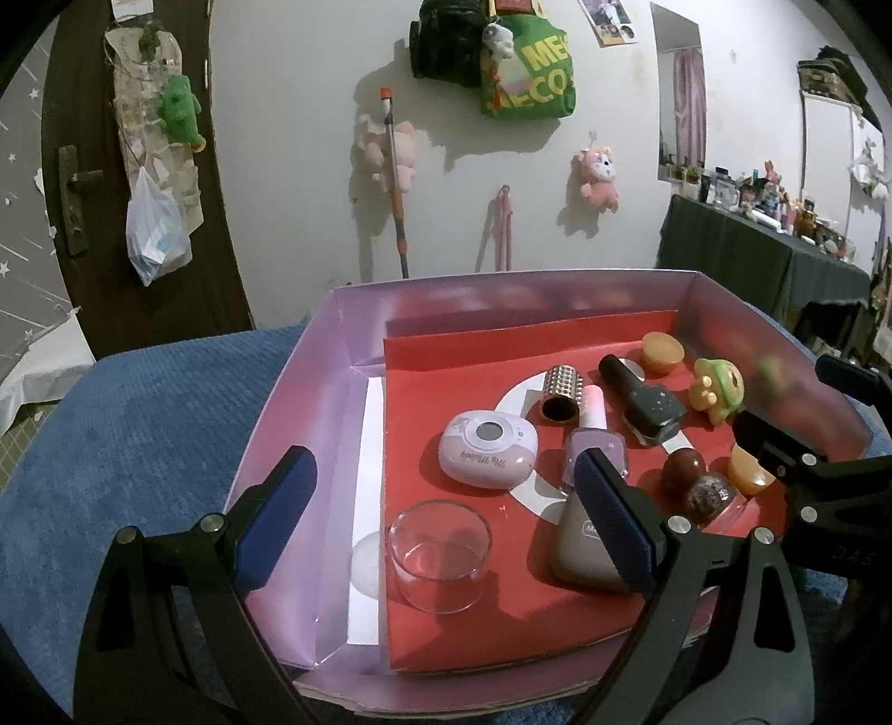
Query: Which way, left or right, should you tell someone standing in front of the camera and facing it to turn so the black polish bottle seen at (647, 402) is straight ahead?
Result: Left.
Query: Which side edge of the frame is the black polish bottle seen at (647, 402) closest to: right or left?
Result: Right.
